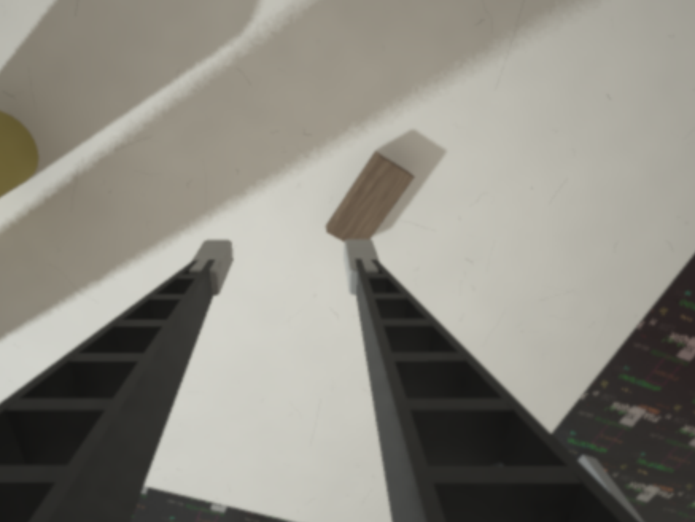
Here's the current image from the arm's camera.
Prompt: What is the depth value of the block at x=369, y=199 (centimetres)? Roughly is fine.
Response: About 25cm.

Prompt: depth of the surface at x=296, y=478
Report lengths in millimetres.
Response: I'd say 389mm.

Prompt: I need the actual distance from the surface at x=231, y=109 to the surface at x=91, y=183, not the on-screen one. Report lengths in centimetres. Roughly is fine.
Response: It's about 11cm.

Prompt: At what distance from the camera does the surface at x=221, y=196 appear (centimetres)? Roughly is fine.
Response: The surface at x=221, y=196 sits about 25cm away.

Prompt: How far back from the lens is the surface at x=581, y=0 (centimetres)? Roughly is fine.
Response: I'd say 23cm.

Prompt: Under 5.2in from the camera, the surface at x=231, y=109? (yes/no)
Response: No.

